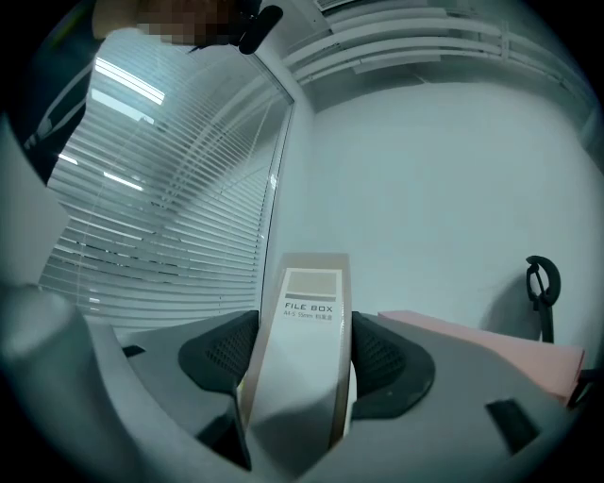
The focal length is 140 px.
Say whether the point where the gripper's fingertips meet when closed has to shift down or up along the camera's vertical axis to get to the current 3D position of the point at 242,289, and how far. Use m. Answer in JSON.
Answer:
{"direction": "down", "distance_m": 0.122}

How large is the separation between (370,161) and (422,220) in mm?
443

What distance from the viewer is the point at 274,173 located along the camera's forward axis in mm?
654

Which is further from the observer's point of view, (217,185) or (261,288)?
(261,288)

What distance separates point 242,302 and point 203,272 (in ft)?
0.609

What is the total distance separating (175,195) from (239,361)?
1.454ft

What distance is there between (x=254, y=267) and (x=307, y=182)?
62.9 centimetres

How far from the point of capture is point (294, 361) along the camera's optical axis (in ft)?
0.208

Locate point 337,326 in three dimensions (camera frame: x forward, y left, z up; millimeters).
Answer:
(74, -19, -49)

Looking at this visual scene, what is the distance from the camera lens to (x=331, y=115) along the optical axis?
3.295 feet

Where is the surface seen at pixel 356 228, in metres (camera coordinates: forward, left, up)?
(0.684, -0.261, 0.064)

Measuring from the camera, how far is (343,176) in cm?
79.4

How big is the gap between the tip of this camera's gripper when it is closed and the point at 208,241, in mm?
409

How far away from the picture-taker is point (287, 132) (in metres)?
0.740

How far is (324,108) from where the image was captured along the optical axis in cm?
109.0

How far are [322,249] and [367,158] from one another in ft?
2.009

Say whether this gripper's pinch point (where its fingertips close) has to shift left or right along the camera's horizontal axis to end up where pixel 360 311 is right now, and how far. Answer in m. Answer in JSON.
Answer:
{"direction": "right", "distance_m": 0.260}

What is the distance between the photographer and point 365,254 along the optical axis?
63.4 centimetres

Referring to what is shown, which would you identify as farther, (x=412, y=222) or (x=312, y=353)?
(x=412, y=222)

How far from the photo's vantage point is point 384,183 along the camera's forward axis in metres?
0.659

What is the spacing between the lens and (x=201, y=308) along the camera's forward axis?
1.137ft

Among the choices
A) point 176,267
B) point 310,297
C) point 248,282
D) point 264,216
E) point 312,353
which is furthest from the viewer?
point 264,216

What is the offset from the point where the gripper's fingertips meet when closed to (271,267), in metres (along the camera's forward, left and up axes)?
(0.451, 0.123, -0.051)

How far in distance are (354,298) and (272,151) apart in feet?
2.759

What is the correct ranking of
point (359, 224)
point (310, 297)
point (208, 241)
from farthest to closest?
1. point (359, 224)
2. point (208, 241)
3. point (310, 297)

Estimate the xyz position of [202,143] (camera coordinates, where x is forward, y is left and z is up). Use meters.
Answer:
(0.359, 0.336, 0.325)

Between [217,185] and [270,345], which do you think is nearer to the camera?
[270,345]
